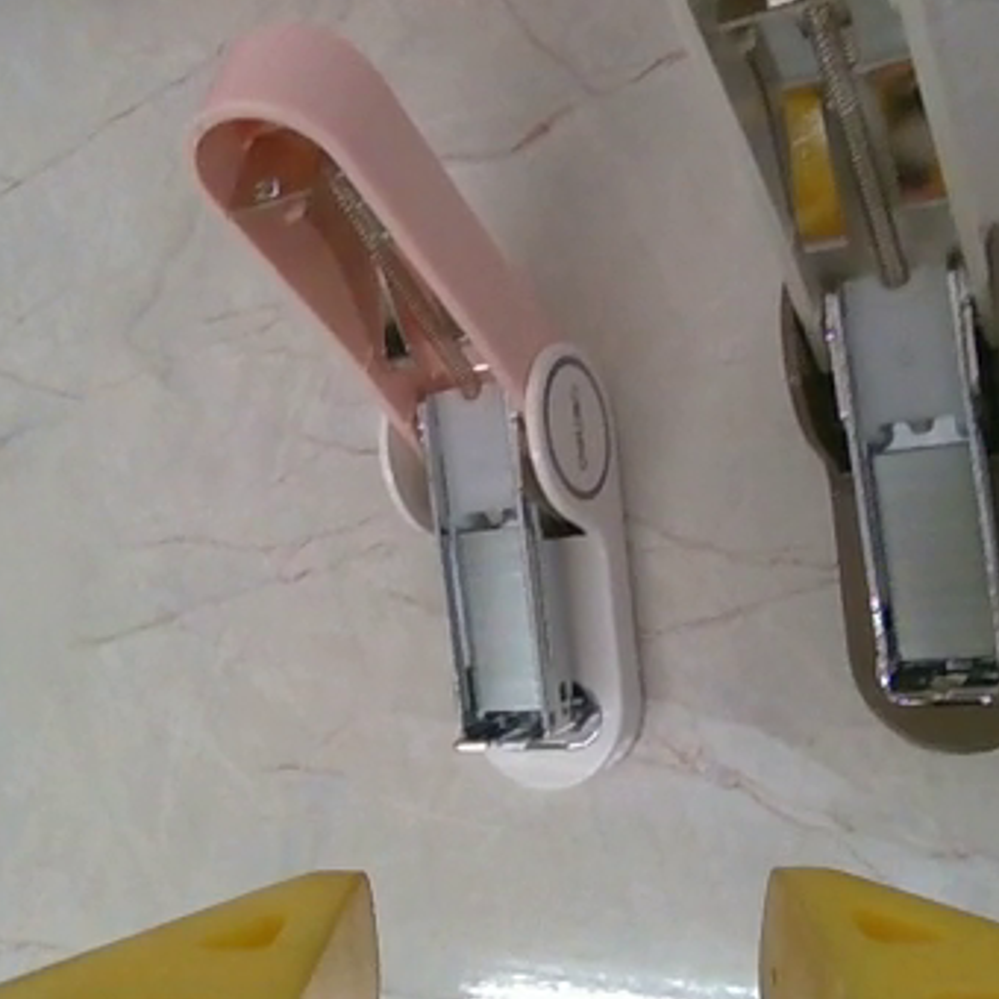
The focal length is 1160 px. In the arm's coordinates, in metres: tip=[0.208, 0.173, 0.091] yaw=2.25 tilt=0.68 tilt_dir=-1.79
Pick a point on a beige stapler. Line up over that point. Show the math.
Beige stapler: pixel (912, 377)
Going straight down, the gripper lands at: (817, 769)
Error right in the image ~ 0.019 m
Error up in the image ~ 0.052 m
Image right, in the arm's axes = (cos(yaw), sin(yaw)) = (cos(2.25), sin(2.25)) = (-0.628, 0.778)
Image up, in the arm's axes = (-sin(yaw), cos(yaw)) = (-0.778, -0.628)
Move = error right * image right + error up * image up = 0.019 * (-0.628, 0.778) + 0.052 * (-0.778, -0.628) = (-0.052, -0.018) m
New position = tip + move = (0.208, 0.173) + (-0.052, -0.018) = (0.156, 0.155) m
Distance to move = sqrt((-0.052)**2 + (-0.018)**2) = 0.055 m
Already lined up (within 0.02 m)? 0.055 >= 0.02, so no
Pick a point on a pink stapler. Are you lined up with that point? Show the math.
Pink stapler: pixel (500, 495)
Going straight down, the gripper lands at: (817, 769)
Error right in the image ~ -0.038 m
Error up in the image ~ 0.040 m
Image right, in the arm's axes = (cos(yaw), sin(yaw)) = (cos(2.25), sin(2.25)) = (-0.628, 0.778)
Image up, in the arm's axes = (-sin(yaw), cos(yaw)) = (-0.778, -0.628)
Move = error right * image right + error up * image up = -0.038 * (-0.628, 0.778) + 0.040 * (-0.778, -0.628) = (-0.007, -0.055) m
New position = tip + move = (0.208, 0.173) + (-0.007, -0.055) = (0.201, 0.118) m
Distance to move = sqrt((-0.007)**2 + (-0.055)**2) = 0.055 m
Lined up (within 0.02 m)? 0.055 >= 0.02, so no
